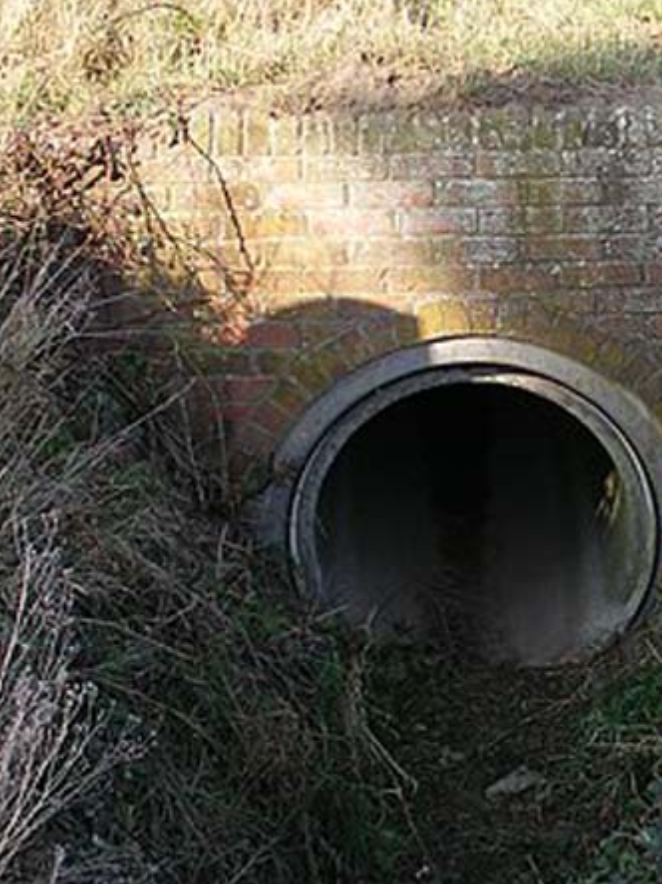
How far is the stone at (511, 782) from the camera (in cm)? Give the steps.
Endpoints: (484, 793), (543, 776)
Physical span ≈ 20.1 cm
Span in the image = sqrt((543 - 484)^2 + (793 - 776)^2) = 61 px
Focal length ≈ 1800 px
Depth = focal length * physical span / span in the image = 1800 * 20.1 / 61 = 593.1 cm
